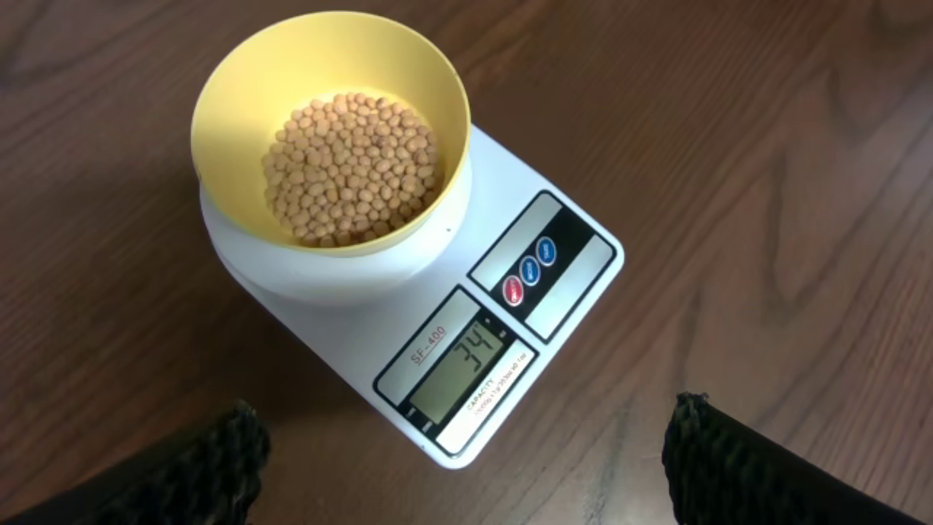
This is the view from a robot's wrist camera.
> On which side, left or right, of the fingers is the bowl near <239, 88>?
Left
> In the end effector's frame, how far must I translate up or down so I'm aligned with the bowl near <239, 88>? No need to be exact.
49 mm up
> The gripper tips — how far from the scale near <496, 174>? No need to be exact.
192 mm
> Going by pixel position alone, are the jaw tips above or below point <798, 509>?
Above
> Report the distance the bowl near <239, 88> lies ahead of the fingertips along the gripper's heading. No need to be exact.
162 mm
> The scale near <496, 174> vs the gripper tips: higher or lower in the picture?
Higher
